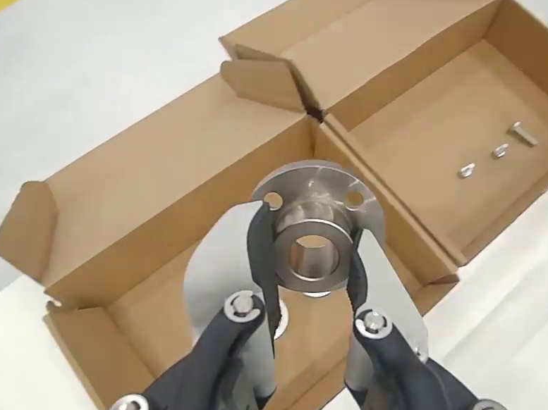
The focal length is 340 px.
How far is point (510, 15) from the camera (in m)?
0.430
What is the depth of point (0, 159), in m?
1.114
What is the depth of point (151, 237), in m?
0.338
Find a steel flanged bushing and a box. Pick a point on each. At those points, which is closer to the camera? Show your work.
Steel flanged bushing: at (321, 205), depth ≈ 12.9 cm
Box: at (405, 65), depth ≈ 40.1 cm
Compare the depths: 12.9 < 40.1
Closer: steel flanged bushing
